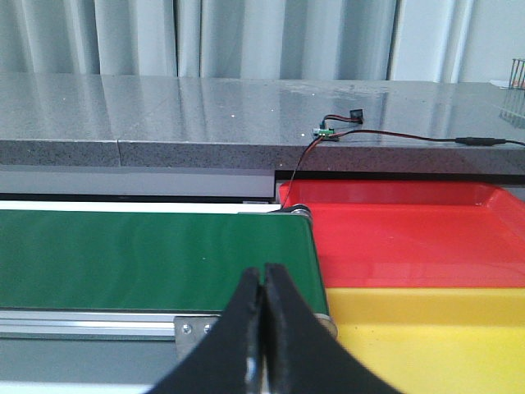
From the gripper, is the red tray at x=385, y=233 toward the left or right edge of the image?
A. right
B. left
A
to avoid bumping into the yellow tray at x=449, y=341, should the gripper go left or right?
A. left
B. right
A
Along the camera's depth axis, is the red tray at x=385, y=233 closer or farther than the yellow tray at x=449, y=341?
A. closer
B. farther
B
